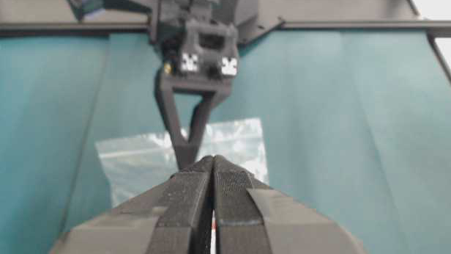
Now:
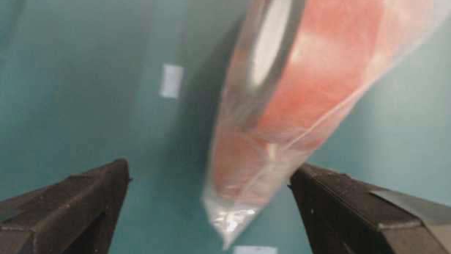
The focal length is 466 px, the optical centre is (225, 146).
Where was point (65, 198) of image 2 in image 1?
on the gripper
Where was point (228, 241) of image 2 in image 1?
out of view
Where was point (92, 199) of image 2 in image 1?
on the gripper
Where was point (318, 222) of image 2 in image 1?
on the gripper
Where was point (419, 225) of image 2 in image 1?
on the gripper
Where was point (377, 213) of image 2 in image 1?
on the gripper
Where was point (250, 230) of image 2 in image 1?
out of view
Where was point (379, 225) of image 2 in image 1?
on the gripper
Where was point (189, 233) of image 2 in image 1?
out of view
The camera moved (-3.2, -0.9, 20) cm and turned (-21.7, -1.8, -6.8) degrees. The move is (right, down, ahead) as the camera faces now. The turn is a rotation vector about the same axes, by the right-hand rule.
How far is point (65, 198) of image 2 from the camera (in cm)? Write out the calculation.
Match in image 1: it moves with the camera, so can't triangulate
Estimated depth ≈ 10.6 cm
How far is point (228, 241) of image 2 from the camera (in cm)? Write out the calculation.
Match in image 1: out of view, so can't triangulate
Estimated depth ≈ 19.7 cm
